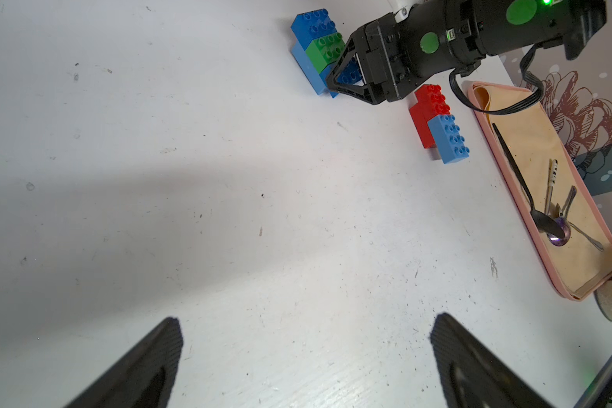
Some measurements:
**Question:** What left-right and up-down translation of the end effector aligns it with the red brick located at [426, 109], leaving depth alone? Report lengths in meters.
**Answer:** 0.178 meters right; 0.000 meters up

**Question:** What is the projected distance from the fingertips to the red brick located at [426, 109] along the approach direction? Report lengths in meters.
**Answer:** 0.318 meters

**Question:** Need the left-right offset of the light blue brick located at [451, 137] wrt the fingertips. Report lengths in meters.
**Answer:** 0.202 meters right

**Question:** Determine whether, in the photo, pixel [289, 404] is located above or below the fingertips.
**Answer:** below

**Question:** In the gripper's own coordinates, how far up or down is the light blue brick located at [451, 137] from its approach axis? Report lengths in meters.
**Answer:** 0.027 meters down

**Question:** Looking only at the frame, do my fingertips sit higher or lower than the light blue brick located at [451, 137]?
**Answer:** lower

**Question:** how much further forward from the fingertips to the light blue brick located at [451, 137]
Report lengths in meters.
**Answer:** 0.279 meters

